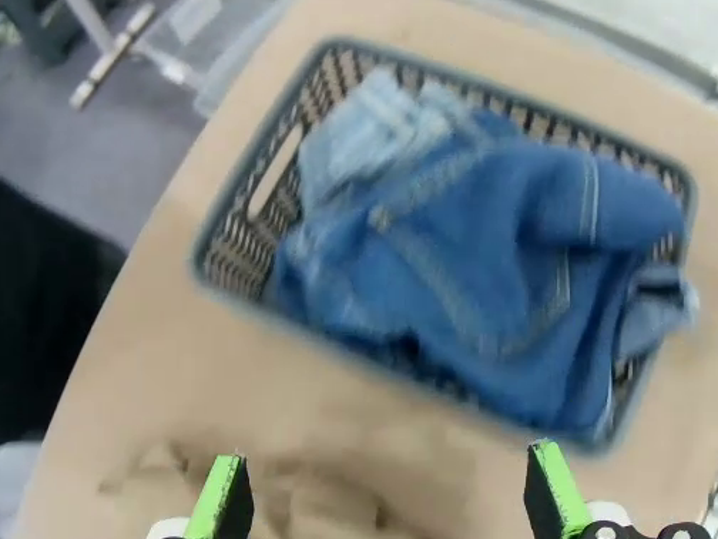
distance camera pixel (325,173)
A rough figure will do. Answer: about 393 mm
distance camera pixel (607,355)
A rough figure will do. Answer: about 280 mm
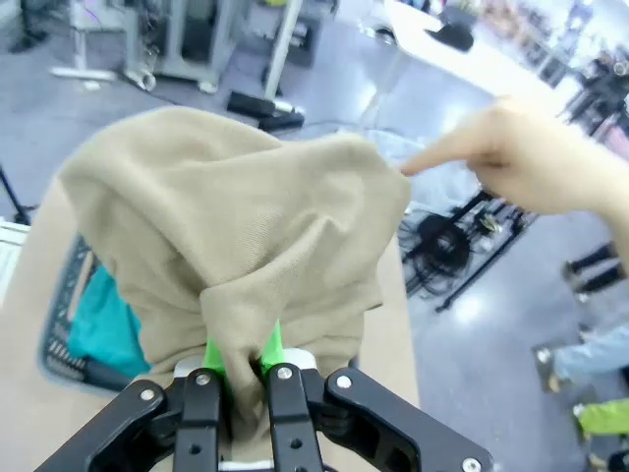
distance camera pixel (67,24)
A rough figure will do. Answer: about 1964 mm
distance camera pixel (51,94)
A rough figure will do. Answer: about 1545 mm
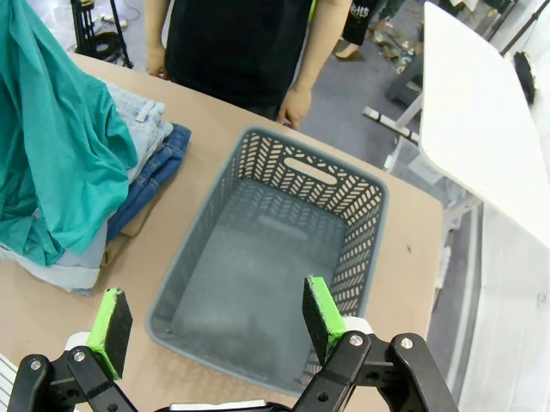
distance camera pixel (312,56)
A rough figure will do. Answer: about 626 mm
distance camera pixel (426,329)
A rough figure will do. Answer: about 474 mm
